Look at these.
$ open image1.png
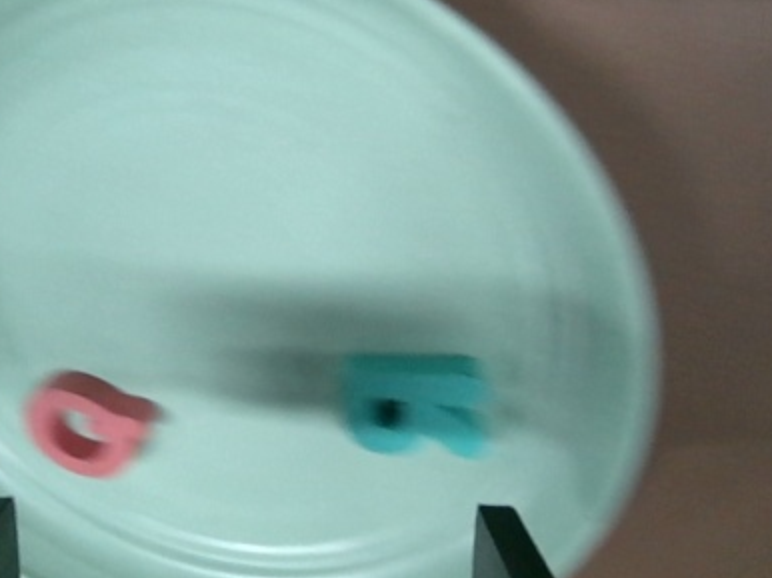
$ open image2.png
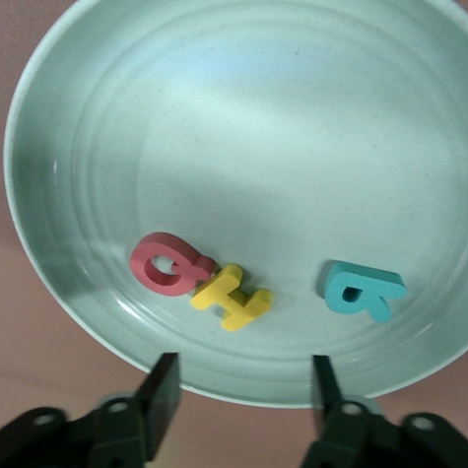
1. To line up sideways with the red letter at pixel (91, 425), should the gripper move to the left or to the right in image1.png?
left
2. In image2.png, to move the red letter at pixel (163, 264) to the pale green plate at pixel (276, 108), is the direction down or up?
up
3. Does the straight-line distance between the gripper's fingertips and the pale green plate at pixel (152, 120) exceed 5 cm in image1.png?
Yes.
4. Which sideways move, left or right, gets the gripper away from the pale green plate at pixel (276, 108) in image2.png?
left
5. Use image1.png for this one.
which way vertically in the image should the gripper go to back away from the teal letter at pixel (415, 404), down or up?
down
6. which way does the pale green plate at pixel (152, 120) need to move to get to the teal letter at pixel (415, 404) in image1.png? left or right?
right
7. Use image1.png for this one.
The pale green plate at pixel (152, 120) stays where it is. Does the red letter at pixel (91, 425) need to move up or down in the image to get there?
up
